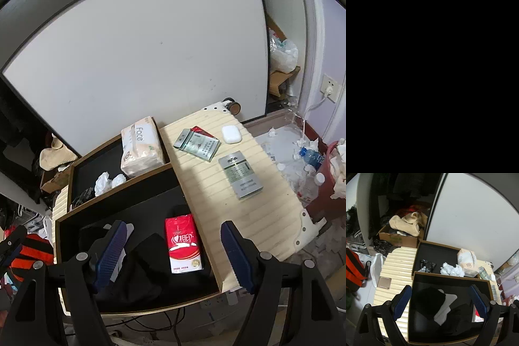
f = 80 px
more distant: the black packet at (427, 265) or the beige garment at (405, 225): beige garment
greater camera distance (point (418, 282), point (397, 314)): point (418, 282)
point (498, 213) camera depth (meters): 0.256
the square compact at (384, 282) observed depth (meters): 0.270
straight-line distance the beige garment at (405, 225) to the square compact at (384, 282) (meters): 0.387
range to point (388, 299) (meters): 0.234
camera proximity point (419, 210) vs point (500, 215): point (500, 215)
